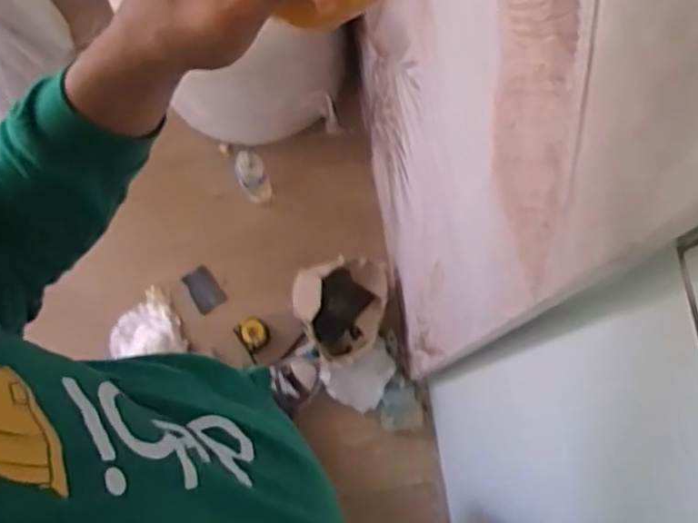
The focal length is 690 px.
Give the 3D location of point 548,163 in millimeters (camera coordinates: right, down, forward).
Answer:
(130, -64, 450)

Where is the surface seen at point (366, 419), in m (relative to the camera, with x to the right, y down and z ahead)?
(0.038, 0.337, 1.480)

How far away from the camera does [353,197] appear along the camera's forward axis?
61.38 inches

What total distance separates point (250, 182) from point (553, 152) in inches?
42.44

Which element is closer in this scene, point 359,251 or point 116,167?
point 116,167

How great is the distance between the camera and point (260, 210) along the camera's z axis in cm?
156.3

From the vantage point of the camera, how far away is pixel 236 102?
56.16 inches

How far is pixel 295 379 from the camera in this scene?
143.3 cm

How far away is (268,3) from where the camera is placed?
0.923 feet

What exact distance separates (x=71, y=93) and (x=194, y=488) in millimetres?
219

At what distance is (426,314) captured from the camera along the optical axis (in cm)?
113.1

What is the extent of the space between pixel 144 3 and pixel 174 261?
4.148 feet

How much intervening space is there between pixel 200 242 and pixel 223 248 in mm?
51

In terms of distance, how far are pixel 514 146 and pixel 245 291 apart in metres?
1.121

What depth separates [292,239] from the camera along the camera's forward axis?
1.555 m

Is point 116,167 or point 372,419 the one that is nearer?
point 116,167

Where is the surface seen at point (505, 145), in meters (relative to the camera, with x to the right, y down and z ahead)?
(0.120, -0.089, 0.527)

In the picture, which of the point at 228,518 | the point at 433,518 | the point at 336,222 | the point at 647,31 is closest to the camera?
the point at 647,31

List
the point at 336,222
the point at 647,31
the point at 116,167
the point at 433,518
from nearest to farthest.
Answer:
1. the point at 647,31
2. the point at 116,167
3. the point at 433,518
4. the point at 336,222

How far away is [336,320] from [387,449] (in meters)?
0.296

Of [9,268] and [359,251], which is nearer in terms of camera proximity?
[9,268]

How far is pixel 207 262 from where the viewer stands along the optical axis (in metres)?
1.538

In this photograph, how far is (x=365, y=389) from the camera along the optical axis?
1469 millimetres
